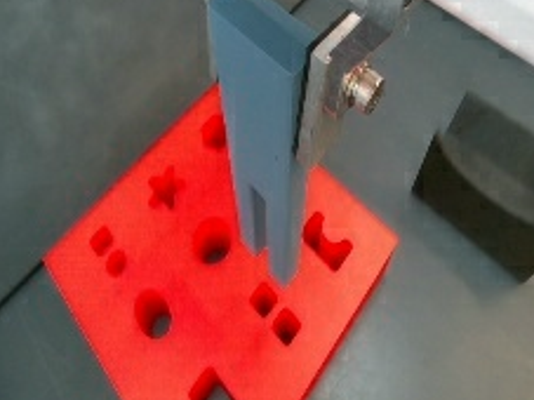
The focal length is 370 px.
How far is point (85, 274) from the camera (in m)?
0.330
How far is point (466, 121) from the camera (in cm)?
40.7
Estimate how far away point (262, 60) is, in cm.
11.9
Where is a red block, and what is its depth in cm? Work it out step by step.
Position in the image: (158, 278)
Edge pixels: (107, 196), (311, 381)
Span in pixels = √((311 − 107)² + (381 − 196)²) = 275 px
True span ≈ 22.7 cm
Depth = focal length × true span ÷ span in pixels = 370 × 22.7 ÷ 275 = 30.5 cm
